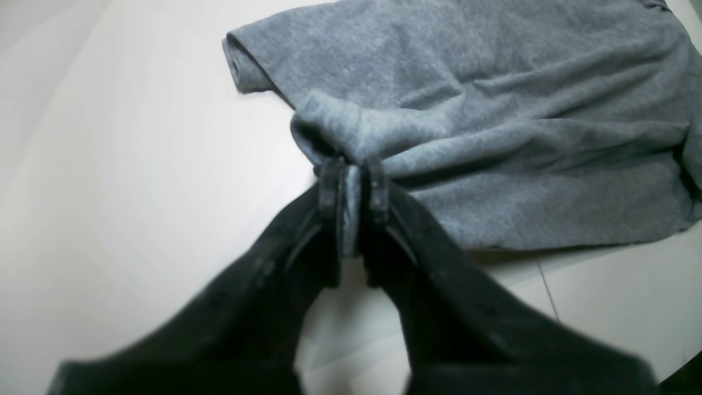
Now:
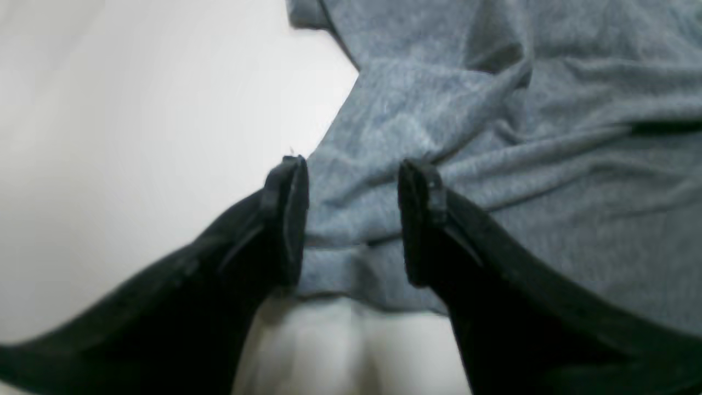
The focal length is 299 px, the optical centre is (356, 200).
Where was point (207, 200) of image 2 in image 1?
[187, 259]
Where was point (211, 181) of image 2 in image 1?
[189, 241]
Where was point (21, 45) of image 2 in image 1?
out of view
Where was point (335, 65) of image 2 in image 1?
[285, 116]
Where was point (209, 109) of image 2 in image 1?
[175, 174]
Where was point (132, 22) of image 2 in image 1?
[86, 104]
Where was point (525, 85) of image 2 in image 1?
[448, 111]
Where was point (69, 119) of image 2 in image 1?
[39, 206]
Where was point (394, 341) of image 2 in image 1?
[379, 350]
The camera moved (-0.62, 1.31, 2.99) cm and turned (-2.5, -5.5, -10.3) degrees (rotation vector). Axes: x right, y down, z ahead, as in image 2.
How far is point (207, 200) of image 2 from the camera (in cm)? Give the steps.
In image 1: (187, 259)
Lens distortion: small
Corrected for the turn = (187, 259) rotated by (2.5, 5.5, 10.3) degrees = (218, 216)
Disparity in y = 216 - 200 = 16 px
Pixels from centre = 216 - 200 = 16 px
Depth = (focal length * move down - pixels from centre * move ahead) / disparity = (299 * 1.31 - 16 * 2.99) / 16 = (391.69 - 47.84) / 16 = 343.85 / 16 = 21.5 cm
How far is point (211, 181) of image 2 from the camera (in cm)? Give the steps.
In image 1: (189, 241)
Lens distortion: small
Corrected for the turn = (189, 241) rotated by (2.5, 5.5, 10.3) degrees = (222, 200)
Disparity in y = 200 - 181 = 19 px
Pixels from centre = 200 - 200 = 0 px
Depth = (focal length * move down - pixels from centre * move ahead) / disparity = (299 * 1.31 - 0 * 2.99) / 19 = (391.69 - 0) / 19 = 391.69 / 19 = 20.6 cm
